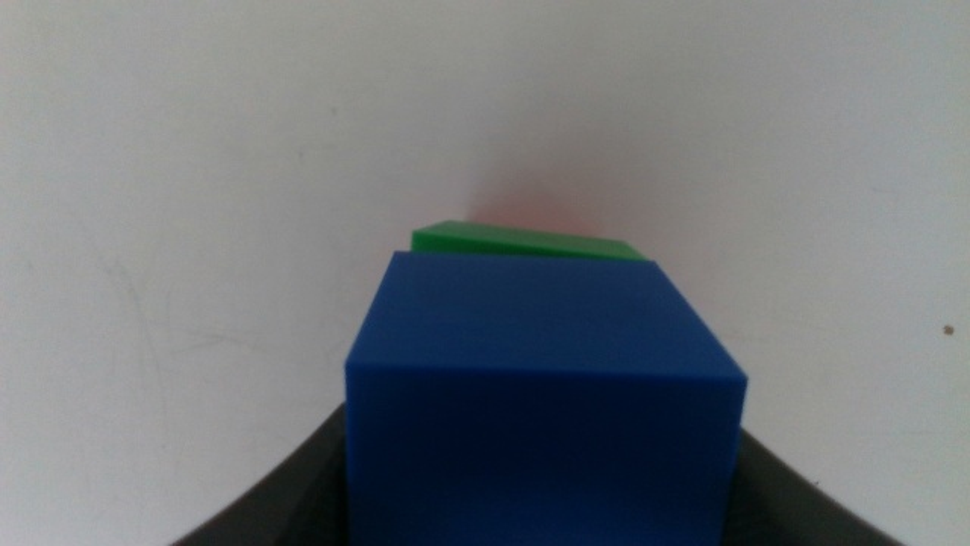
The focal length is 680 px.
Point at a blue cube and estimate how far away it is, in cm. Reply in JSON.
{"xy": [547, 384], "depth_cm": 9.2}
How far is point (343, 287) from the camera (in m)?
0.243
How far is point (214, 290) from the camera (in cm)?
24.6
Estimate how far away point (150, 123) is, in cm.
23.8
